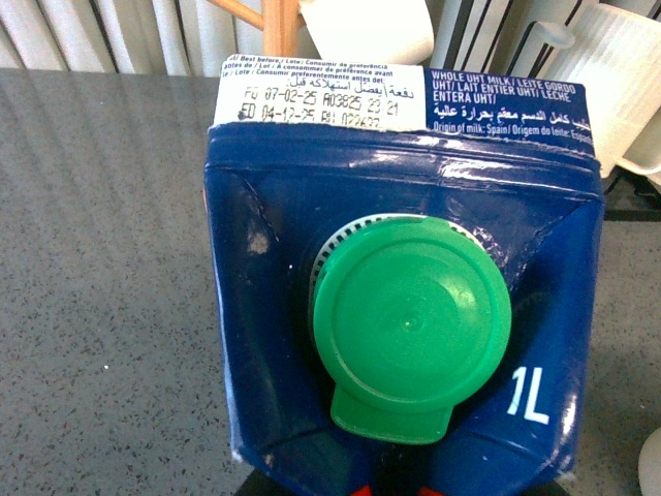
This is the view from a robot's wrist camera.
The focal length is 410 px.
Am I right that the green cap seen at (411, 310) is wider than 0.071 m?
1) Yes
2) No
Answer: 2
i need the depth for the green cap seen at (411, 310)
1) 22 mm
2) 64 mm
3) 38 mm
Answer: 2
